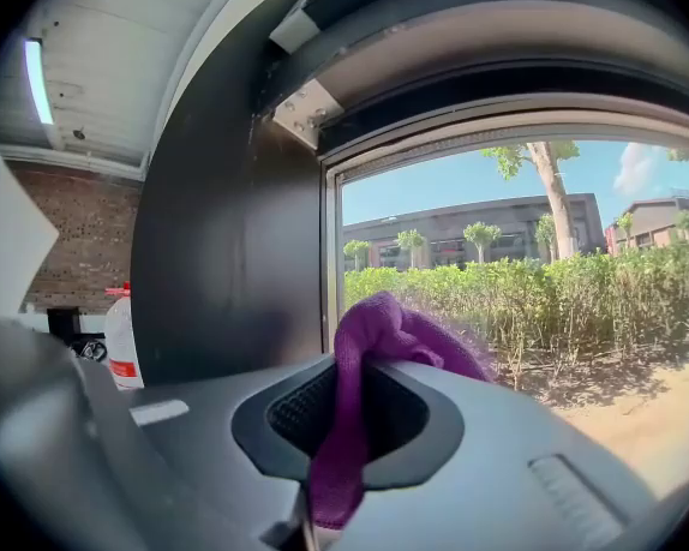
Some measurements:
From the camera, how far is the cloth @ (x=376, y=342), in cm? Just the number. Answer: 10.0
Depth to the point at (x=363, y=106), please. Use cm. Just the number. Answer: 10.7
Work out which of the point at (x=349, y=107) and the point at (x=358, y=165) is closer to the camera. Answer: point at (x=349, y=107)
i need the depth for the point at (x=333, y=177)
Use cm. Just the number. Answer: 15.2
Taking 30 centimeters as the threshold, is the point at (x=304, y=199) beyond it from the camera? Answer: no
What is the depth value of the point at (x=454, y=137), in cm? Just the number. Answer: 10.3
